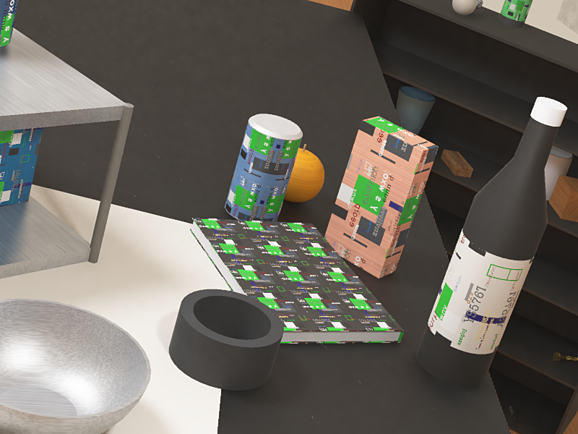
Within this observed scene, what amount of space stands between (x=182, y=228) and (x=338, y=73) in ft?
2.540

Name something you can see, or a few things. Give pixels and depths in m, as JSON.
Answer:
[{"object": "bottle", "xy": [492, 259], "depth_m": 1.184}, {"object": "book", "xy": [296, 281], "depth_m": 1.317}]

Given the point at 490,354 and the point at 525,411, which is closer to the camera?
the point at 490,354

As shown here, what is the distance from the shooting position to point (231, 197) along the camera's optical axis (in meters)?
1.448

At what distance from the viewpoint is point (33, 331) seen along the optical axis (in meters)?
1.055

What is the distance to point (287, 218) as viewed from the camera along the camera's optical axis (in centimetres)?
149.7

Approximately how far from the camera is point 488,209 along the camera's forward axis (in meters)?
1.176

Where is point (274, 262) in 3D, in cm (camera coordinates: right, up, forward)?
(-1.6, -5.0, 134.3)

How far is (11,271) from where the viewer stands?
1191mm

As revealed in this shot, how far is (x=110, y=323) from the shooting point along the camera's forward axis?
3.451ft

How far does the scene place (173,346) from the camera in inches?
44.70

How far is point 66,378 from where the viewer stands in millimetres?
1049

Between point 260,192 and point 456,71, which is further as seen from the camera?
point 456,71

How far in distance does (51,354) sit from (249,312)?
21.0 centimetres

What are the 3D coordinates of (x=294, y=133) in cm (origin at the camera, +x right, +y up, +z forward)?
(0.6, 9.7, 141.4)

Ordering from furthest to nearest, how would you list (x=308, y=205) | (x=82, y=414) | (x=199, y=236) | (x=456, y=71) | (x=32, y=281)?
(x=456, y=71) → (x=308, y=205) → (x=199, y=236) → (x=32, y=281) → (x=82, y=414)

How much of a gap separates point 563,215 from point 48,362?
160.4cm

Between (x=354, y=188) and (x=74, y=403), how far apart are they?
1.633ft
